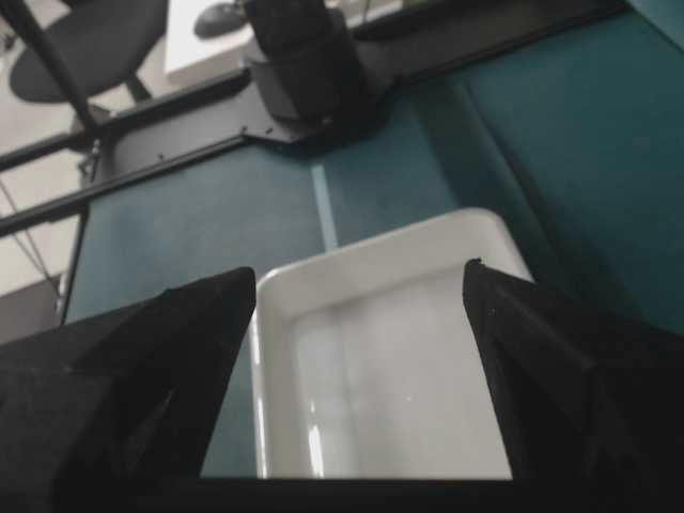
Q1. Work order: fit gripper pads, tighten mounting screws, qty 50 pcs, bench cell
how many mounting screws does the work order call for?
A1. The work order calls for 50 pcs.

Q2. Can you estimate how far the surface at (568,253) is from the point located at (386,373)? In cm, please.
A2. 17.4

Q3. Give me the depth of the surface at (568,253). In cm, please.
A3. 55.0

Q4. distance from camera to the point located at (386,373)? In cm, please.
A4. 52.0

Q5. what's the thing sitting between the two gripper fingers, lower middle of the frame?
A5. It's an empty white tray with raised, rounded edges.

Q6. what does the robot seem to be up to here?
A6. Probably tabletop pick-and-place, nothing held yet

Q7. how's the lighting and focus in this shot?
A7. Dim and a bit soft

